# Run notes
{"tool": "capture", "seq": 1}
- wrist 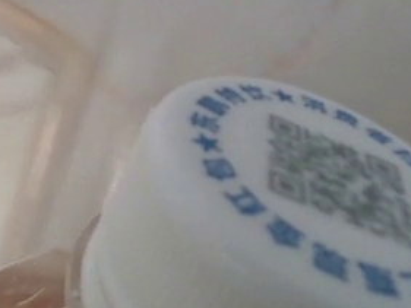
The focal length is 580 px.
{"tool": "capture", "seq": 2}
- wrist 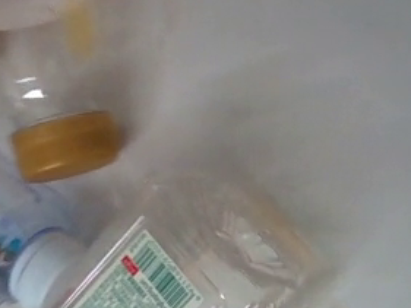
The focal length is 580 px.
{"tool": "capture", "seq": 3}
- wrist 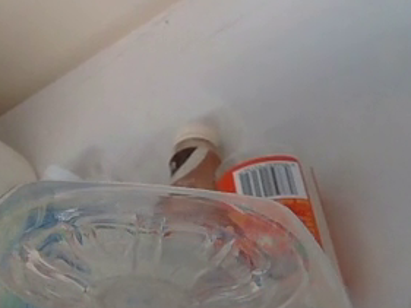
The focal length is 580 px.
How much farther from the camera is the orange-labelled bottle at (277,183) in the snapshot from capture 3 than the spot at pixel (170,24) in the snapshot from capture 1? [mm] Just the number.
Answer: 192
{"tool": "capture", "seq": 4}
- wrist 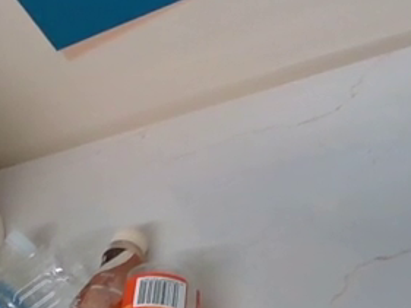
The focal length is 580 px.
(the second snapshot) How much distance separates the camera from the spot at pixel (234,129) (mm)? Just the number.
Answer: 213
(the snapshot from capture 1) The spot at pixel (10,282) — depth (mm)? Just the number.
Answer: 72
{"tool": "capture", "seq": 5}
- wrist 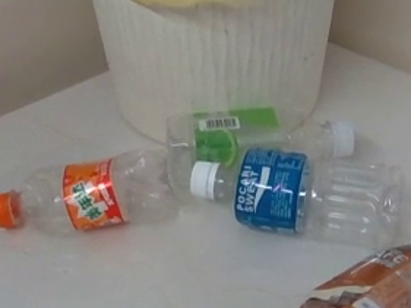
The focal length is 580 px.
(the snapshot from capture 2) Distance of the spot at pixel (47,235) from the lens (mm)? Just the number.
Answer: 212
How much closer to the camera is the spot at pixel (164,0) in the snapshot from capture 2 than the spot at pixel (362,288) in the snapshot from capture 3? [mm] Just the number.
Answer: 100
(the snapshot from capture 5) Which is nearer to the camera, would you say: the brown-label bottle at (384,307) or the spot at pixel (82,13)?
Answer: brown-label bottle at (384,307)
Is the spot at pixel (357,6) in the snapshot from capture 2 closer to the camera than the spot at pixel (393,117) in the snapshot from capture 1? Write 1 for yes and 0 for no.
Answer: 0
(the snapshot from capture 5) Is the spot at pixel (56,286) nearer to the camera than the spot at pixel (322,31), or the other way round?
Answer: spot at pixel (56,286)
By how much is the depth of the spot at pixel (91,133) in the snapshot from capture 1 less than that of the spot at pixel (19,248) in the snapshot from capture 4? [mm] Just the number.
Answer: 420
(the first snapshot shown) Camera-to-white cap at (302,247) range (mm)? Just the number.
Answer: 47
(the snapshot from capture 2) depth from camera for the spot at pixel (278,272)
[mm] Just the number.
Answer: 182
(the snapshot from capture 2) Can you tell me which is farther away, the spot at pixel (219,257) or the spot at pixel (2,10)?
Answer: spot at pixel (2,10)
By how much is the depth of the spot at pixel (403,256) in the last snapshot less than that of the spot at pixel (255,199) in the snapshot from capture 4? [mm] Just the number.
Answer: 132
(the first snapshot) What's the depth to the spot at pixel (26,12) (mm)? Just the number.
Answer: 146
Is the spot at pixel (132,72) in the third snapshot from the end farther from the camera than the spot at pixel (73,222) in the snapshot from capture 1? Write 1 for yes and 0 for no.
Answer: 1
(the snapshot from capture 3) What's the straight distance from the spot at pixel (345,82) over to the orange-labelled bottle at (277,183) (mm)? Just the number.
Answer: 113
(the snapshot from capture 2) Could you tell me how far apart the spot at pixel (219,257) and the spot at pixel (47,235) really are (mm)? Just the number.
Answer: 83
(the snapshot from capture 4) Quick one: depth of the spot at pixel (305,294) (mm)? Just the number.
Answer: 430
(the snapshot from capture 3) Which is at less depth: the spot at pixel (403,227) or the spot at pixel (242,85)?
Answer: spot at pixel (403,227)
